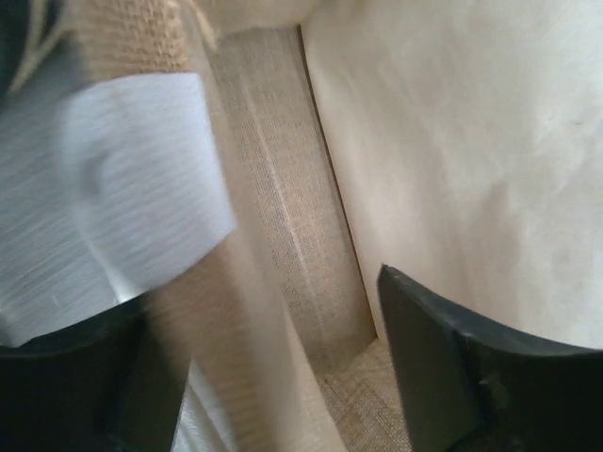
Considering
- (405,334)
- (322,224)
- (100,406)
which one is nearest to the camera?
(100,406)

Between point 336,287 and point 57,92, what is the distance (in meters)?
0.279

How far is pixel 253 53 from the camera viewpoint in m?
0.298

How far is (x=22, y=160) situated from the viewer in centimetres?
26.4

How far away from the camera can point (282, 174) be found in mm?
325

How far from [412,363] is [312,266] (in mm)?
242

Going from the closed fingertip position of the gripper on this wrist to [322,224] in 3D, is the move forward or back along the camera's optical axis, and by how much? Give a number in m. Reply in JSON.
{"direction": "forward", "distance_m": 0.196}

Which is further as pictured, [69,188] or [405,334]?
[69,188]

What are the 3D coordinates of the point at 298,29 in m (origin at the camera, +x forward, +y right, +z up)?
(0.305, 0.001, 0.166)

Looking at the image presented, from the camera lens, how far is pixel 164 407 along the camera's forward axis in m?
0.105

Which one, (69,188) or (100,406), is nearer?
(100,406)

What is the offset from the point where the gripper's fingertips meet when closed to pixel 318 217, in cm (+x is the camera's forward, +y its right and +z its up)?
(19.3, 2.3, 3.0)

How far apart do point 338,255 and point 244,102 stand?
16.3cm

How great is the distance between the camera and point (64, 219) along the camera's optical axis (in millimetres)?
279

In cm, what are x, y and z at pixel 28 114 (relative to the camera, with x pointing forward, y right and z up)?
(26.0, -19.0, 8.2)

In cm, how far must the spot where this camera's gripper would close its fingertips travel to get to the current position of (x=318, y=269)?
20.6

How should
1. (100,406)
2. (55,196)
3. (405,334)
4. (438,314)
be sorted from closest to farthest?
(100,406) < (438,314) < (405,334) < (55,196)

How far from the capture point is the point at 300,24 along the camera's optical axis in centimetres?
30.3

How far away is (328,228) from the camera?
0.348 m

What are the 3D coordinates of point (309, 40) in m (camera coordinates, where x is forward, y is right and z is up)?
(0.303, 0.011, 0.157)

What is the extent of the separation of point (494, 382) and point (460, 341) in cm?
1.4

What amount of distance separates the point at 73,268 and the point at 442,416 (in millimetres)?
291

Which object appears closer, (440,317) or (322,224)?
(440,317)

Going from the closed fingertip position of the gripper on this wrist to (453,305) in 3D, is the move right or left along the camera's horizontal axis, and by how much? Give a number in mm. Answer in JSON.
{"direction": "right", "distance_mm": 45}

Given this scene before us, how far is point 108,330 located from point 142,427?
0.093 ft

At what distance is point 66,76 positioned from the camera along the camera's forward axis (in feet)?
0.859

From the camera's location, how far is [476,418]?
0.231 feet
